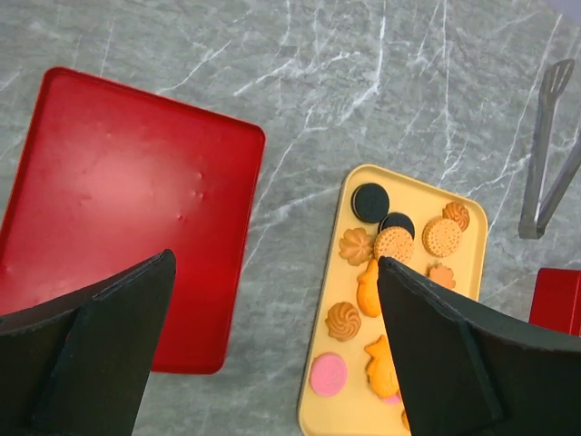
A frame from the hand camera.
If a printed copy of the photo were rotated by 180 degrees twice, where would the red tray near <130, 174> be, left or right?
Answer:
Left
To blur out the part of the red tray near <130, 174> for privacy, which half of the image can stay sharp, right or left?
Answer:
Right
